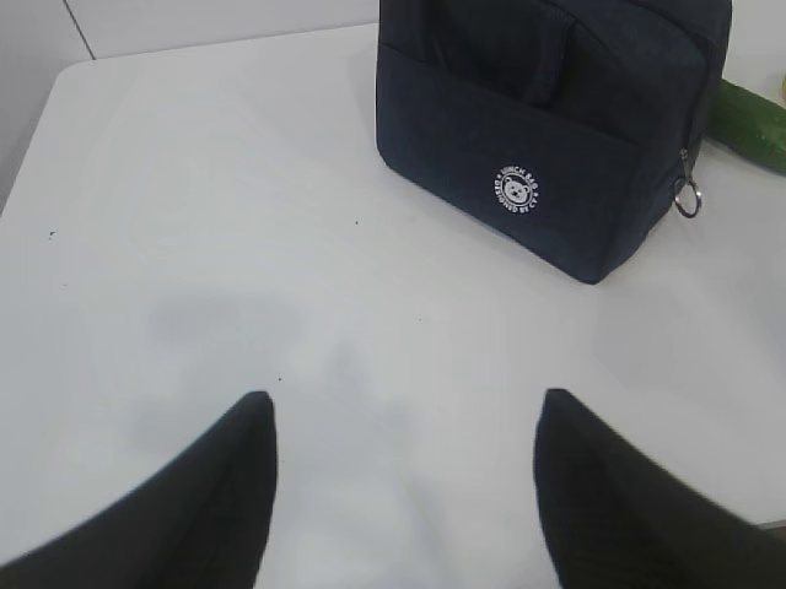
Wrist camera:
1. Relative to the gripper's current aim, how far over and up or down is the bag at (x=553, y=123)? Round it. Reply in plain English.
Just 9 cm right and 3 cm up.
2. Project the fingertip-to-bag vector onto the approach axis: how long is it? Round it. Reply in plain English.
Around 27 cm forward.
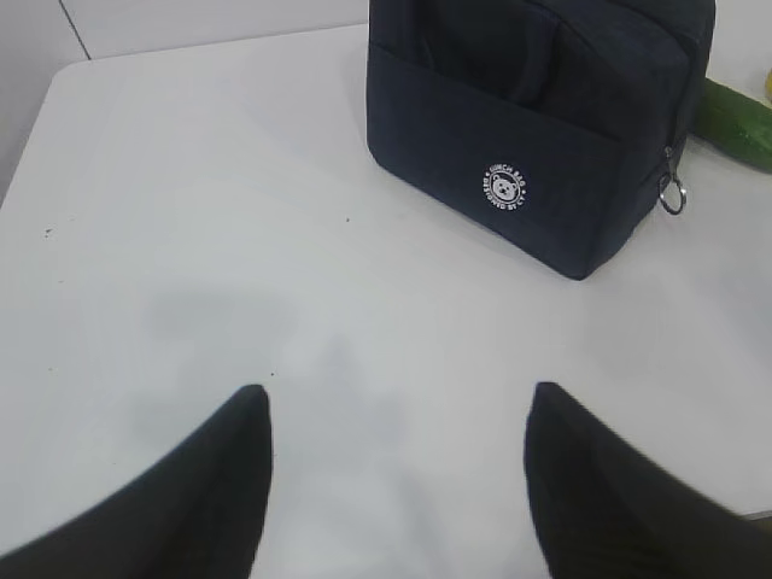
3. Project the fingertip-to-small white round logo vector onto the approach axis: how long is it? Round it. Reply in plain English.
Around 30 cm forward.
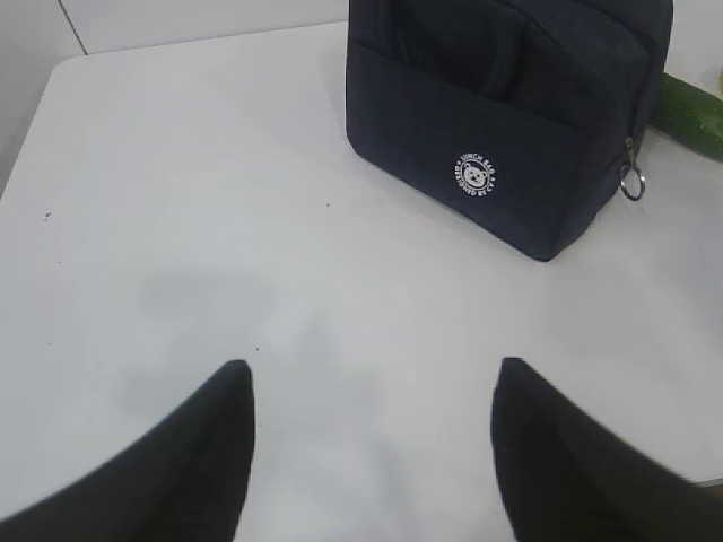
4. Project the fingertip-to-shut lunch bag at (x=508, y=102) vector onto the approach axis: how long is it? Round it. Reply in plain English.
Around 27 cm forward.
